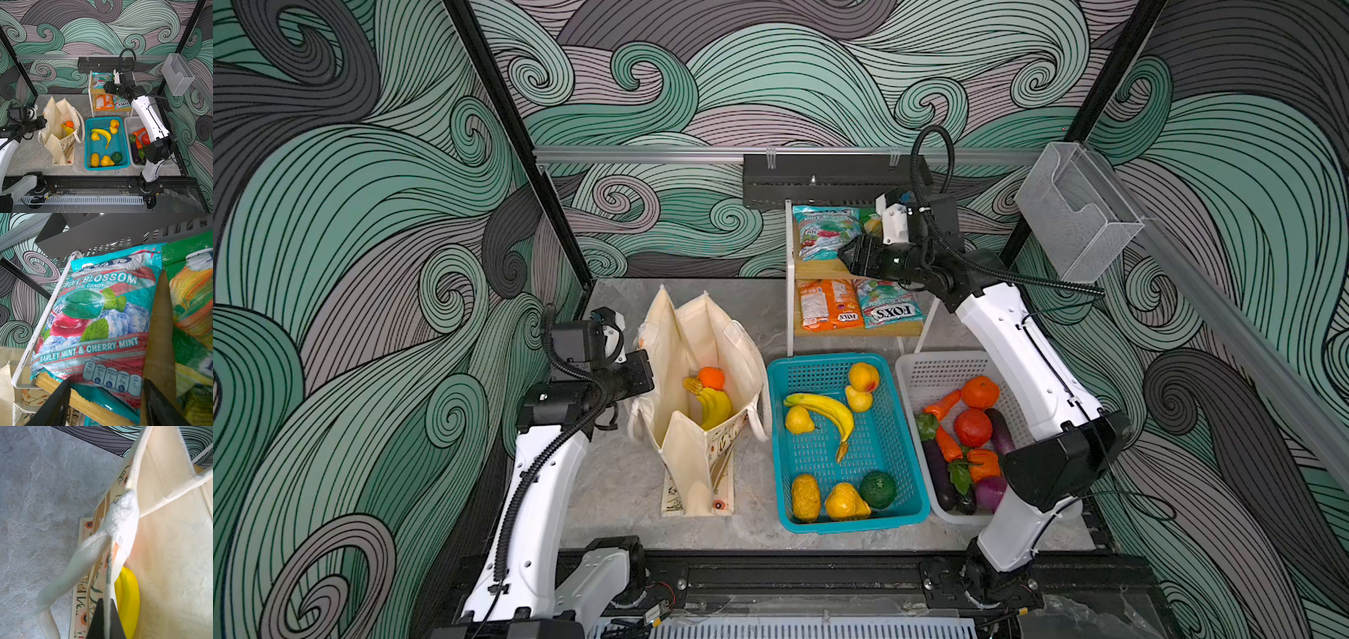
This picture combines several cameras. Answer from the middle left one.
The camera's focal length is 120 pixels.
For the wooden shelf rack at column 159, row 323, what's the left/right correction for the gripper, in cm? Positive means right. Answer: 5.3
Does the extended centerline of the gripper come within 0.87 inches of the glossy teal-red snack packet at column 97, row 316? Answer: no
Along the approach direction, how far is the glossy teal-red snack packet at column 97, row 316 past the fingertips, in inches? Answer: 1.5
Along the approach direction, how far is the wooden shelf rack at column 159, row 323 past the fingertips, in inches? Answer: 1.5
